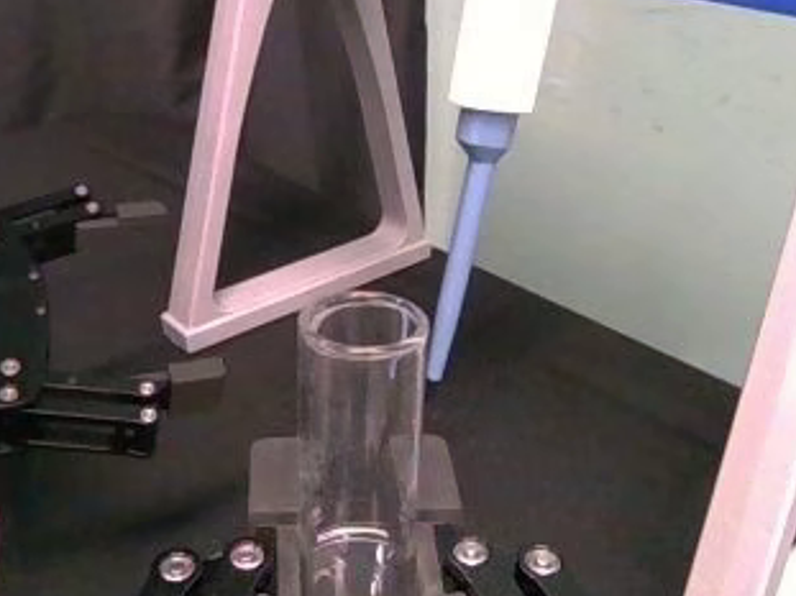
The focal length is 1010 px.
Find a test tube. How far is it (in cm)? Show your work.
Position in the image: (357, 525)
Edges: (300, 482), (415, 482)
Size in the image = 415 - 300 = 115 px
True size ~ 1.6 cm
Depth = focal length * true size / size in the image = 1010 * 1.6 / 115 = 14.1 cm
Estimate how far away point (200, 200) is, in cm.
49.7
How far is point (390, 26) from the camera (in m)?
0.894
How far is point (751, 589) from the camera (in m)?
0.279
